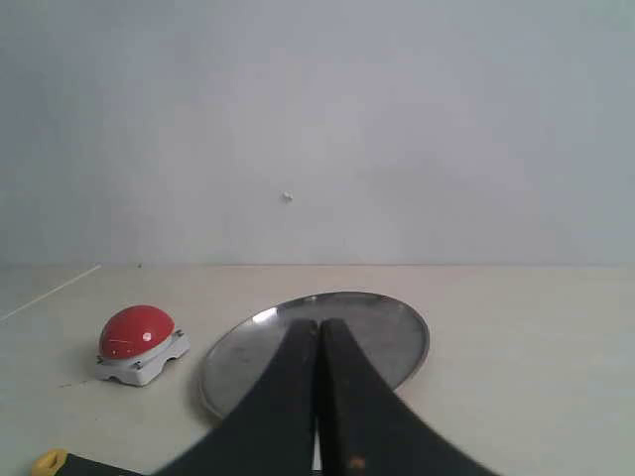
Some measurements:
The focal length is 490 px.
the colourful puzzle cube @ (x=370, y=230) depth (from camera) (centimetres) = not in frame
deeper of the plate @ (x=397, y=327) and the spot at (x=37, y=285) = spot at (x=37, y=285)
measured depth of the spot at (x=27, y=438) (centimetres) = 53.3
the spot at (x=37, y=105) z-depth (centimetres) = 94.7
